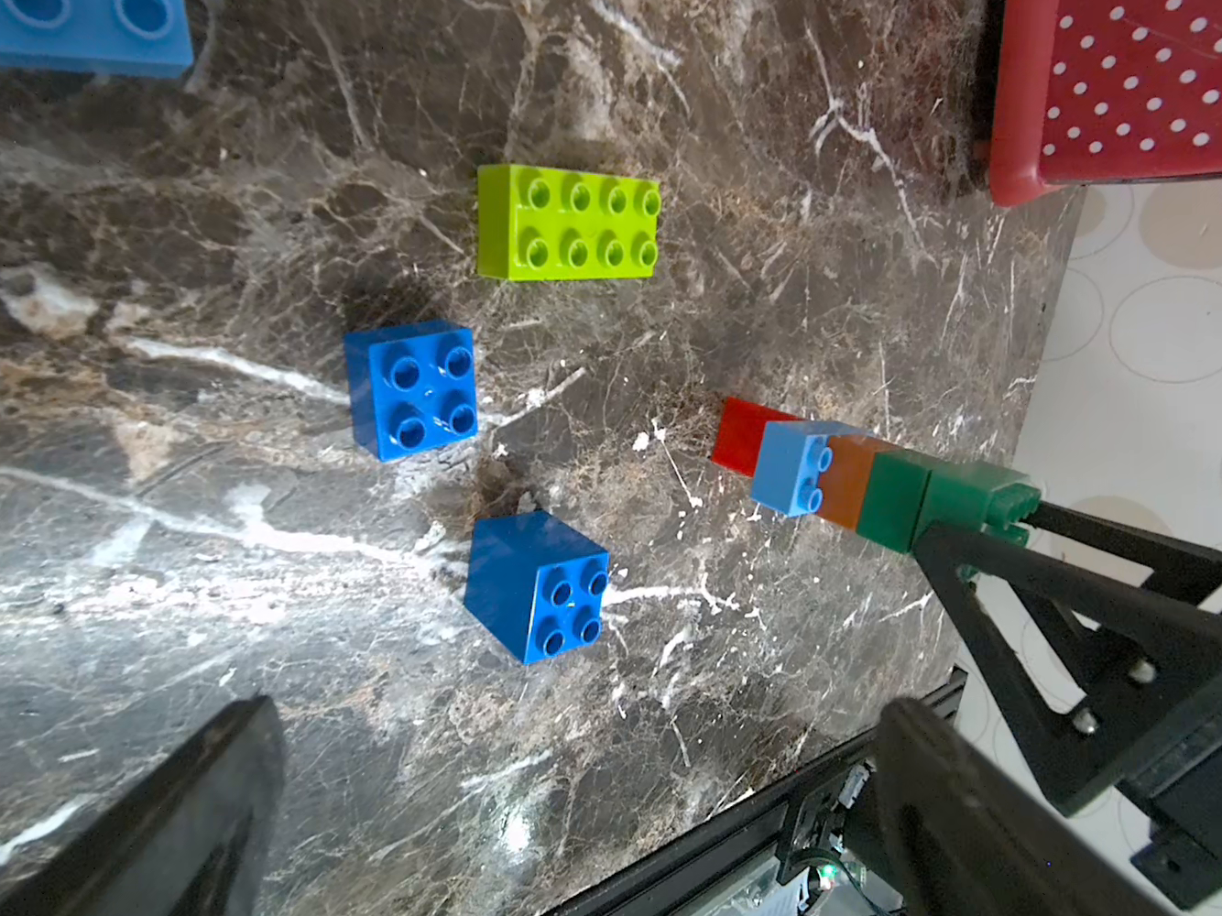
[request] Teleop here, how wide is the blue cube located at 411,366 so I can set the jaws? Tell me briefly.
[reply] I'd put it at 3.5 centimetres.
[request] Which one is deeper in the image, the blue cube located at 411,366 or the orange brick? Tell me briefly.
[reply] That's the orange brick.
